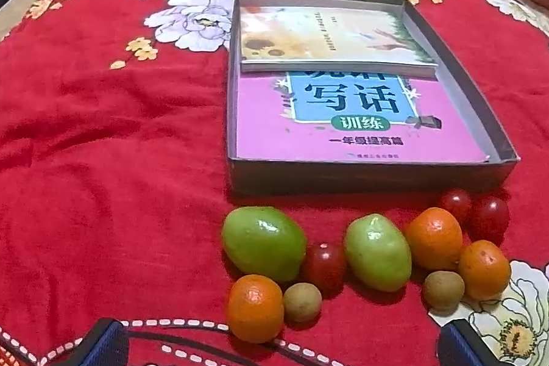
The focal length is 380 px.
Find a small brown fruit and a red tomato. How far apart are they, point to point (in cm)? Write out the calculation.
Small brown fruit: at (302, 302), depth ≈ 21.4 cm
Red tomato: at (323, 265), depth ≈ 22.6 cm
Offset in the image plane ≈ 2.4 cm
Depth offset = 22.6 - 21.4 = 1.2 cm
Total distance = √(offset in the image plane² + depth offset²) = √(2.4² + 1.2²) = 2.7 cm
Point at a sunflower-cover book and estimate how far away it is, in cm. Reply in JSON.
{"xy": [331, 35], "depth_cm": 38.2}
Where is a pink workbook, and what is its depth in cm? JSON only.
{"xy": [356, 127], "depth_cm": 30.7}
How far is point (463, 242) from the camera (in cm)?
25.3
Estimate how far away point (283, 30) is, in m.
0.383
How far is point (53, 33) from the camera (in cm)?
38.1
